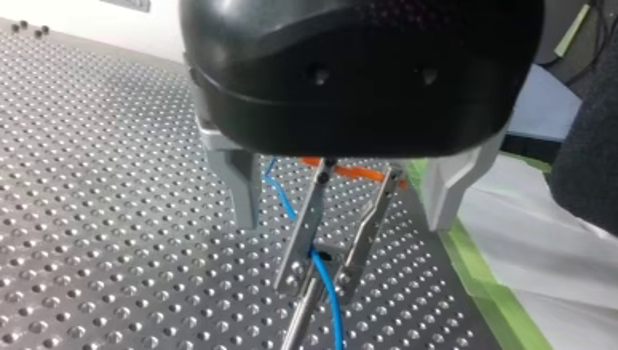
The clip located at (316, 251) and the spot at (318, 317) sit about 7 inches from each other.
The distance between the lens and the clip located at (316, 251) is 7 inches.
The photo places the spot at (321, 181) at a depth of 7 inches.
Between the spot at (318, 317) and the spot at (479, 251), the one more in the foreground is the spot at (318, 317).
The vector from the spot at (535, 208) to the spot at (321, 181) has a length of 24 inches.
The camera is separated from the spot at (192, 237) by 15 inches.
Checking the spot at (75, 117) against the spot at (535, 208), the one with less depth is the spot at (75, 117).
From the look of it, the spot at (497, 186) is 28 inches from the camera.
